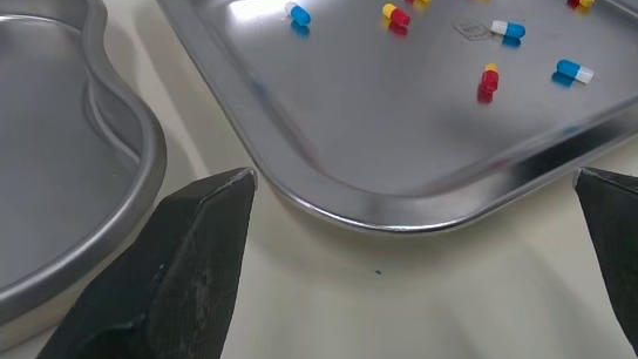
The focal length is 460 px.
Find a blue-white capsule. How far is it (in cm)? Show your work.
Location: (569, 68)
Edge pixels: (557, 63), (592, 78)
Span in pixels = sqrt((592 - 557)**2 + (78 - 63)**2) = 38 px
Real span ~ 1.8 cm
Distance = focal length * real span / span in pixels = 460 * 1.8 / 38 = 21.8 cm
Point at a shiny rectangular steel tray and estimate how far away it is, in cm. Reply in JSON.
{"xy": [360, 117], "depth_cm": 18.4}
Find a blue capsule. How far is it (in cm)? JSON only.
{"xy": [296, 12], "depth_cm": 23.1}
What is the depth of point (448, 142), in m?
0.181
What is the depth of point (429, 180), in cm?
16.3
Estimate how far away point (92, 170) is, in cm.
13.7
